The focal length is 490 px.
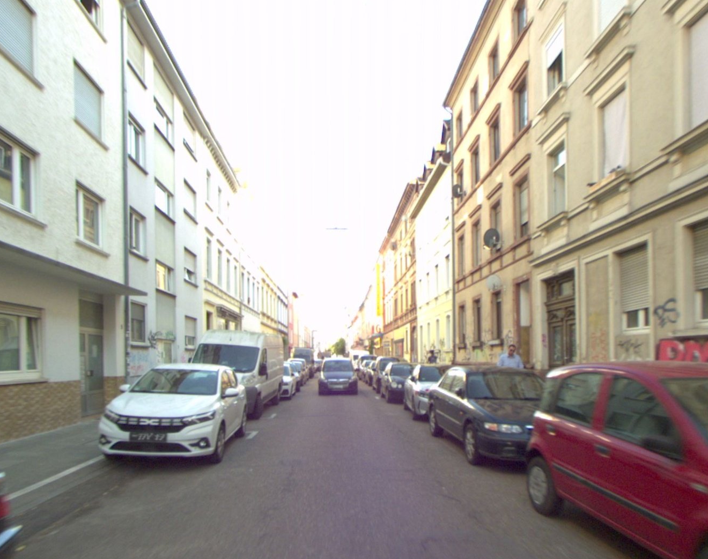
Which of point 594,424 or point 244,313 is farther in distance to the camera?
point 244,313

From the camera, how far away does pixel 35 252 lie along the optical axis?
9.30m

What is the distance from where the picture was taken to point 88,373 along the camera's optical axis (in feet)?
37.6

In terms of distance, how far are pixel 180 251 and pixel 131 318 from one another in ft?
16.9

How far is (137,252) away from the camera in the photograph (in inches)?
590

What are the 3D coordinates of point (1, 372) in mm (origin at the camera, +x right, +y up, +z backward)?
(-6287, -1657, -8275)

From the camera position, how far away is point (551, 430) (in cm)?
454

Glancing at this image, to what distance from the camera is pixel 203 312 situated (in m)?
21.1

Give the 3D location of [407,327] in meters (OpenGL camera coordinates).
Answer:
(4.39, -4.11, -40.59)

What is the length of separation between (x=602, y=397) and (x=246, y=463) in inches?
224

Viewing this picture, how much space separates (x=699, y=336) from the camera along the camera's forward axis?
8305 mm

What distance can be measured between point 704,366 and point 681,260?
6.32 ft

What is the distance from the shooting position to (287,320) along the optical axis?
58.5 meters

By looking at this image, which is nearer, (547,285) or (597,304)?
(597,304)

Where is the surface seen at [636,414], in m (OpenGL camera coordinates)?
(2.11, -1.02, -3.63)

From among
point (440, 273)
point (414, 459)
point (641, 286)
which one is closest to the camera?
point (414, 459)

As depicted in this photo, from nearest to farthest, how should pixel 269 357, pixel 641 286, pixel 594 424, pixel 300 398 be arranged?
pixel 594 424 < pixel 641 286 < pixel 269 357 < pixel 300 398

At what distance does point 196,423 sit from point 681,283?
28.2 feet

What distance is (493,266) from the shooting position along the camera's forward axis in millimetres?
19411

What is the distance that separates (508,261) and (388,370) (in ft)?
19.0

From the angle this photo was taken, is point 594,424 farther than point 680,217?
No

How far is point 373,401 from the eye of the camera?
17.9 metres

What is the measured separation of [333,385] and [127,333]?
9.35 m
